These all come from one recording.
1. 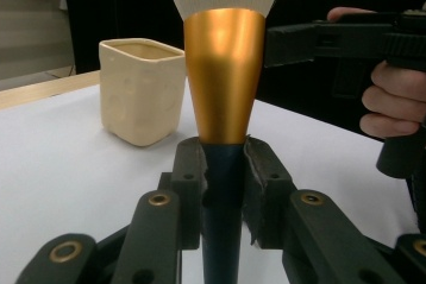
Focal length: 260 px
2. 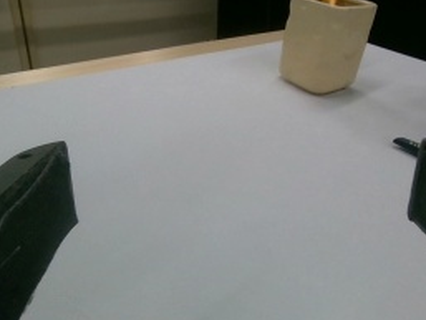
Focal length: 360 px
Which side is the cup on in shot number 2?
right

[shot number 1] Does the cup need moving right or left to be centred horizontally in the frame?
right

